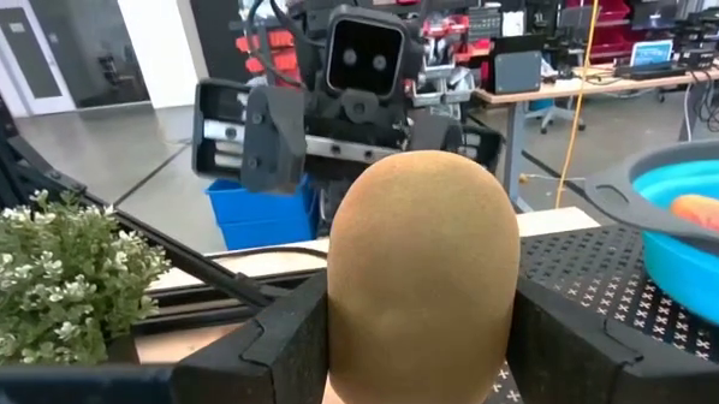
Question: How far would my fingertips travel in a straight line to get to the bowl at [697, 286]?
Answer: 22.4 cm

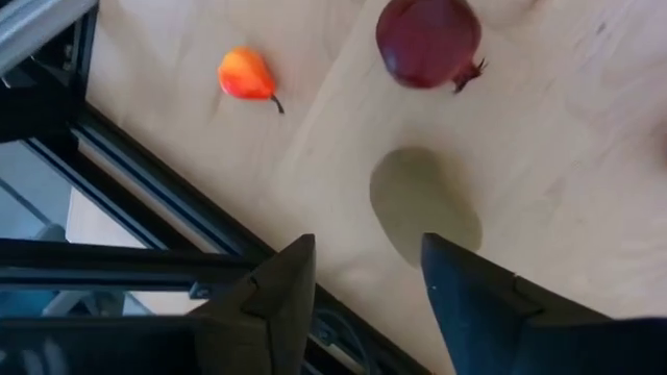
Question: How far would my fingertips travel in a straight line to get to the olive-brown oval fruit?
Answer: 11.4 cm

